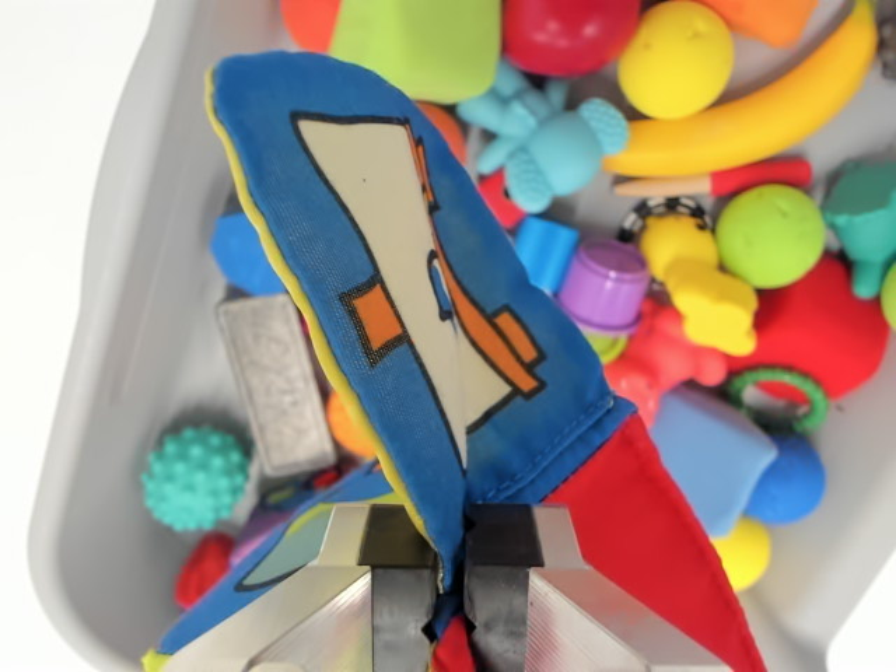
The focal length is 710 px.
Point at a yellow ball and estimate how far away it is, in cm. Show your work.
Pixel: (676, 63)
Endpoints: (633, 37), (724, 86)
Span in the image = sqrt((724 - 633)^2 + (86 - 37)^2) = 103 px
Real span: about 5.8 cm
Depth = focal length * real span / span in the image = 710 * 5.8 / 103 = 40.0 cm
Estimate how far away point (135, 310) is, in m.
0.390
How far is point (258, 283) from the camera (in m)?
0.424
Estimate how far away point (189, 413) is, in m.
0.499
